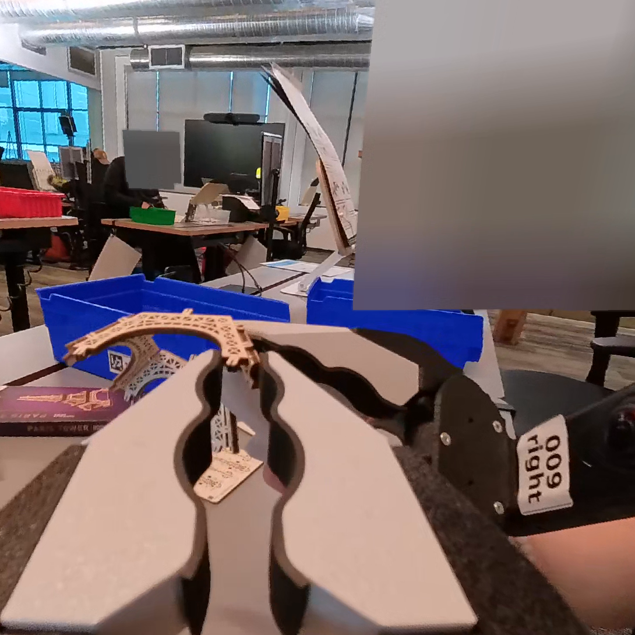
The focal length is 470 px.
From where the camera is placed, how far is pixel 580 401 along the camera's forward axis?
1343 millimetres

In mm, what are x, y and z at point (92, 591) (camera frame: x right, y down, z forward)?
(-32, 39, 57)

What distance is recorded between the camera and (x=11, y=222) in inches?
72.72

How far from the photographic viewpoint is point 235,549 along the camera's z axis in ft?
1.050

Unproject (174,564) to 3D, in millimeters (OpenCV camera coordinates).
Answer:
(-22, 37, 63)

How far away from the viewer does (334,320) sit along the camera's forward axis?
0.814 metres

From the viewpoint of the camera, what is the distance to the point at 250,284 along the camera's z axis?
4.511 feet

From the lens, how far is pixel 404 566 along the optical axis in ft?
0.226

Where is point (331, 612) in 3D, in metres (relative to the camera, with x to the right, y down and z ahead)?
(0.002, 0.042, 0.062)

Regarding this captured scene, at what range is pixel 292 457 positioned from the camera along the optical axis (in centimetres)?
9.6

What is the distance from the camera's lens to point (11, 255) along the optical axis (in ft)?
7.245

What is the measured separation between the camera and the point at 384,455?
0.094 metres
